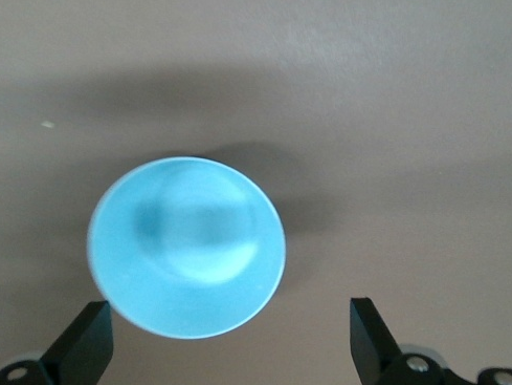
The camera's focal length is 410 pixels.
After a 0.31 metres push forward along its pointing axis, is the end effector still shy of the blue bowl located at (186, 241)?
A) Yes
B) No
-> B
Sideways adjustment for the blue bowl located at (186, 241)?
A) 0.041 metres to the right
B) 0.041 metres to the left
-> B
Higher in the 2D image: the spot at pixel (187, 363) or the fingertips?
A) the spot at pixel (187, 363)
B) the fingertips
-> B
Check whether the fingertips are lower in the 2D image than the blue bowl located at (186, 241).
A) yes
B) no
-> A
